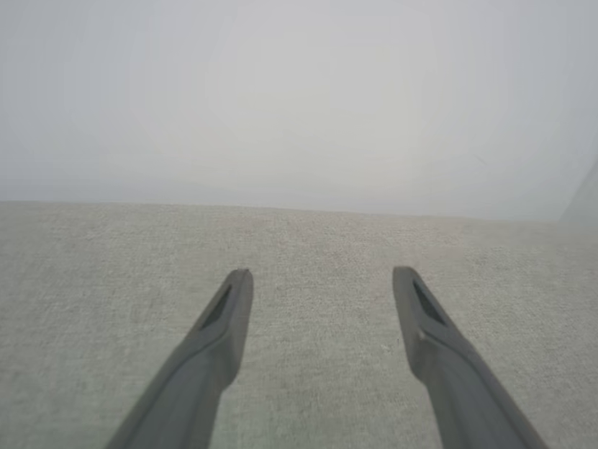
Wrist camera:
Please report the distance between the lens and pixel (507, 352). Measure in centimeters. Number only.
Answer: 19.7
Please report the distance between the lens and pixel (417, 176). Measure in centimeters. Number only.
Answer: 53.4
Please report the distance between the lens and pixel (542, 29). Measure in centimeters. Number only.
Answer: 44.2
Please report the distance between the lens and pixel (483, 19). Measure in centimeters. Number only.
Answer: 42.1
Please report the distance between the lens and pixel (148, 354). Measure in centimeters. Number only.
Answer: 18.5
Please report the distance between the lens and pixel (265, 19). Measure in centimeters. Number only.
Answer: 37.9
